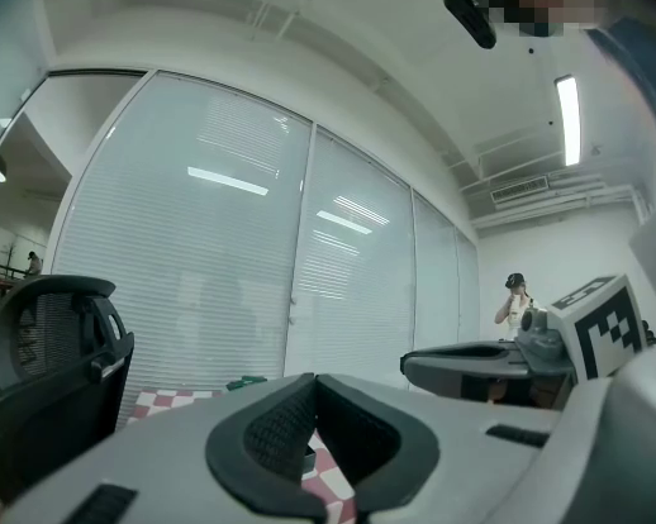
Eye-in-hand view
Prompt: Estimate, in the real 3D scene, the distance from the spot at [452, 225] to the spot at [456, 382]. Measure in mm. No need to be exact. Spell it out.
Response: two thousand nine hundred thirteen millimetres

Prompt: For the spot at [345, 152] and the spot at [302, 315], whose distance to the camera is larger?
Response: the spot at [345, 152]

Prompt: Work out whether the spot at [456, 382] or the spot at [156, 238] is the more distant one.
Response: the spot at [156, 238]

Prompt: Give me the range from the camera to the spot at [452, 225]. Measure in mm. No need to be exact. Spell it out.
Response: two thousand four hundred twenty-eight millimetres

